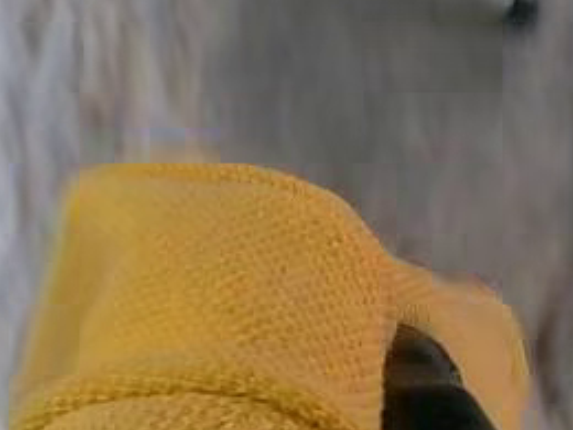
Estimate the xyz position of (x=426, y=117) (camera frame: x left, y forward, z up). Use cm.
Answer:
(-12.1, 81.4, 8.3)

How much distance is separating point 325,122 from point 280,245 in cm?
74.3

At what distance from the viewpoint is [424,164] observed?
0.798m

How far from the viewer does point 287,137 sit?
80.4 centimetres

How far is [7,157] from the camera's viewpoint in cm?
78.9

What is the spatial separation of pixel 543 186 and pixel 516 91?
0.301 ft

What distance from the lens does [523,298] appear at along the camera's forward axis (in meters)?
0.754

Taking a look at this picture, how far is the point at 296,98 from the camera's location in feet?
2.679

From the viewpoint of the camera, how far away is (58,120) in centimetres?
80.1

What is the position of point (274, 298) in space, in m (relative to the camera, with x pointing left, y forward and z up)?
(0.001, 0.065, -0.006)

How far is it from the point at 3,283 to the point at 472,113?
0.435 m

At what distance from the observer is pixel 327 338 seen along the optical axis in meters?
0.065

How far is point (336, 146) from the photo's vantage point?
0.802 m

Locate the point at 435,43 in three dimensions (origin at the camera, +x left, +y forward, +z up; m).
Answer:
(-0.131, 0.840, 0.151)

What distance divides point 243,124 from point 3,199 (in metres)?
0.221

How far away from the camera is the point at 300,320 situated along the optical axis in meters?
0.065
